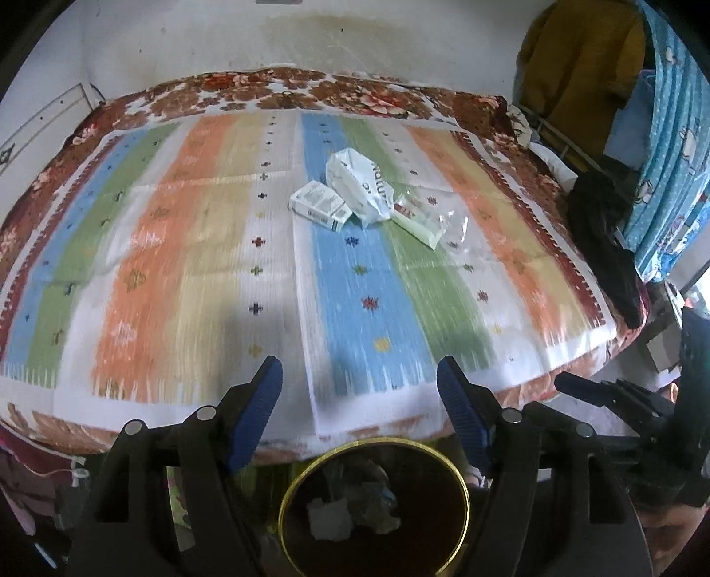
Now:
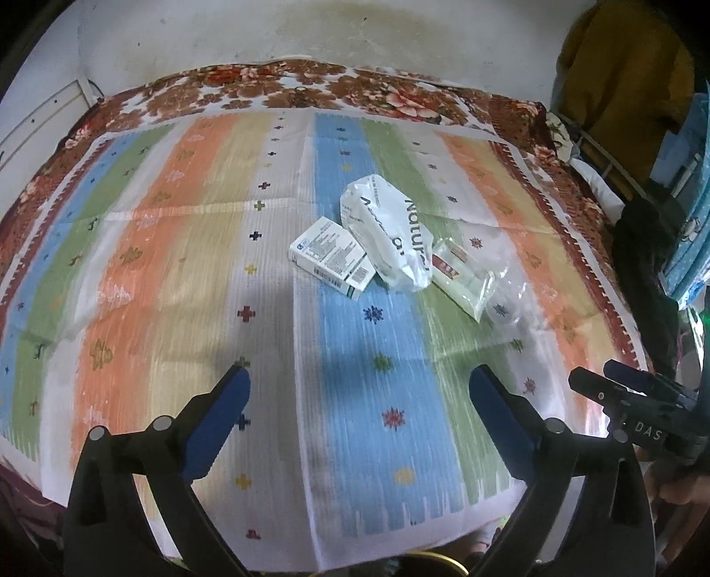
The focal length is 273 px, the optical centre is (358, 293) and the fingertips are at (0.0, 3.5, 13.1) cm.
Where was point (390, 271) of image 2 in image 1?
[362, 209]
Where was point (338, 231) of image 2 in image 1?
[324, 188]
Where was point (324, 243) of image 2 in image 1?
[314, 195]
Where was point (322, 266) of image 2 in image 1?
[314, 208]
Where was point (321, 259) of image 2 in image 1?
[312, 204]
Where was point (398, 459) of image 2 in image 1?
[376, 331]
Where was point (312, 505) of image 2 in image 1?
[310, 367]
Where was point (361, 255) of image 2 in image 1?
[342, 203]
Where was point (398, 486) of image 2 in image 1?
[378, 352]
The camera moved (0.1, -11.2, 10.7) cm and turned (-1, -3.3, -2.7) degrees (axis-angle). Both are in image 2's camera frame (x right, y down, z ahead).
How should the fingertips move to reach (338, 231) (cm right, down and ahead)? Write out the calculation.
Same point in image 1: (324, 188)
Lens distortion: too large to triangulate
Estimated depth ≈ 33.5 cm
Right of the camera ≈ -2.5 cm
Down from the camera ≈ -7.8 cm
Offset = (right, down, depth) - fingertips = (-2.5, -7.8, 33.5) - (0.0, 3.5, 13.1) = (-2.5, -11.3, 20.4) cm
Between the fingers? no
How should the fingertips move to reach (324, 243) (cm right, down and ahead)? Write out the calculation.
Same point in image 1: (314, 195)
Lens distortion: too large to triangulate
Estimated depth ≈ 32.0 cm
Right of the camera ≈ -4.1 cm
Down from the camera ≈ -6.0 cm
Offset = (right, down, depth) - fingertips = (-4.1, -6.0, 32.0) - (0.0, 3.5, 13.1) = (-4.1, -9.5, 18.9) cm
Between the fingers? no
